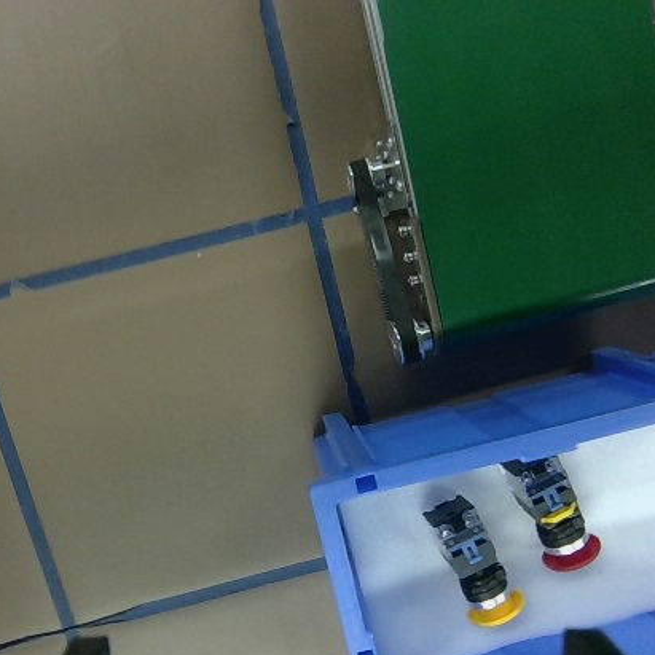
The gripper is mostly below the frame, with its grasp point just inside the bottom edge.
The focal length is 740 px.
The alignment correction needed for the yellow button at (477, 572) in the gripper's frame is 0.11 m to the right and 0.10 m down.
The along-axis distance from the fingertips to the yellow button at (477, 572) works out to 0.30 m.
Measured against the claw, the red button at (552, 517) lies right.
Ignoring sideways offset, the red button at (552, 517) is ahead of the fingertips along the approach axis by 0.30 m.
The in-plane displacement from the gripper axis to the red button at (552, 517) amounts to 0.16 m to the right and 0.06 m down.
